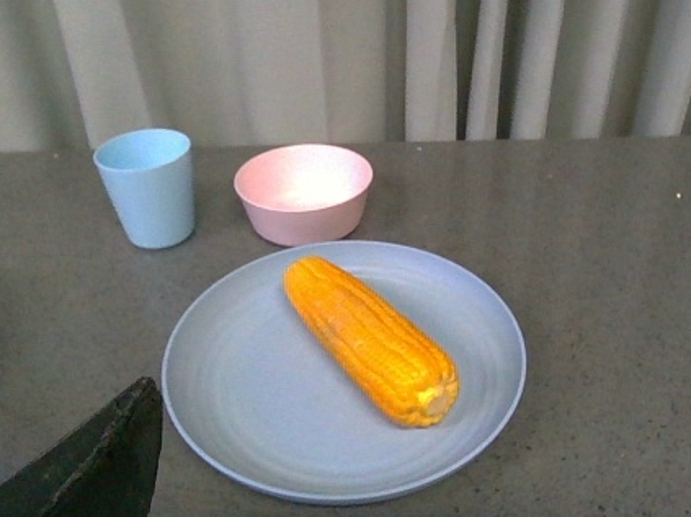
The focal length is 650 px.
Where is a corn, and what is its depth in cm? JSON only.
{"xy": [409, 377], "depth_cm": 36.3}
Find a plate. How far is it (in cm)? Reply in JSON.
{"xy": [260, 402], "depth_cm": 40.0}
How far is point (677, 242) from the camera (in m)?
0.556
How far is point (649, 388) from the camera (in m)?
0.412
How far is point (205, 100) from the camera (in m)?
0.718
